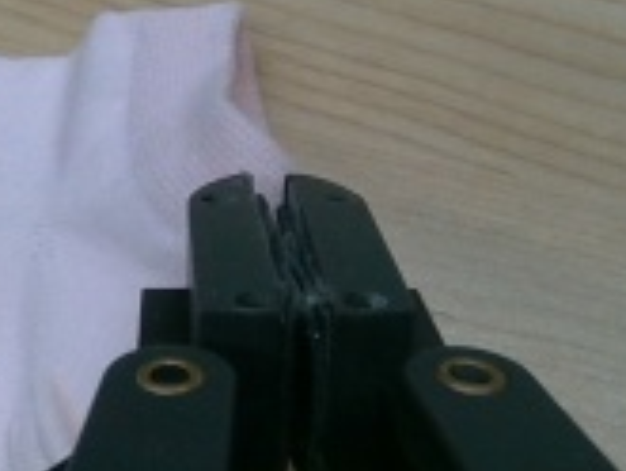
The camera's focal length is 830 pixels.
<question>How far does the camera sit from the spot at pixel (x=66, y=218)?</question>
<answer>12.0 cm</answer>
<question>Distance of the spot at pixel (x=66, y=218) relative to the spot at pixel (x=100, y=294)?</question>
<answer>1.8 cm</answer>
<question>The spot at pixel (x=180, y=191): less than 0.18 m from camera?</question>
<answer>yes</answer>
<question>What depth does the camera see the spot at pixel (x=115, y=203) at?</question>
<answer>11.7 cm</answer>
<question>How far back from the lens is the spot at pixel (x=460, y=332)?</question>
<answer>11.9 cm</answer>
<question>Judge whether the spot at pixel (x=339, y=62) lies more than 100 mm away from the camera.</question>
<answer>yes</answer>
